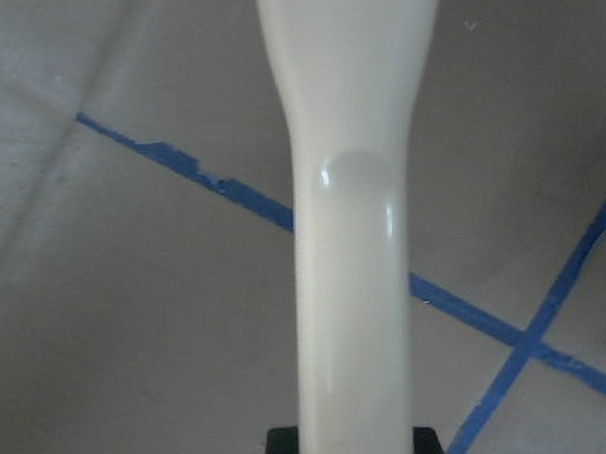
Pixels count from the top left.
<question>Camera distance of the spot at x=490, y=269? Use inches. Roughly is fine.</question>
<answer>14in.</answer>
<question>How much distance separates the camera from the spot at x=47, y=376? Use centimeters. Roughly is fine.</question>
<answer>34cm.</answer>
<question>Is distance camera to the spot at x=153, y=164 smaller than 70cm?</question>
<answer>Yep.</answer>
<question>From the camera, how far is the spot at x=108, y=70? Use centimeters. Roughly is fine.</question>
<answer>31cm.</answer>
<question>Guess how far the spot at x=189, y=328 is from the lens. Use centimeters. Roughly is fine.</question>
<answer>34cm.</answer>
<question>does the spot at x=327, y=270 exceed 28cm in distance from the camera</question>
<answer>Nope.</answer>
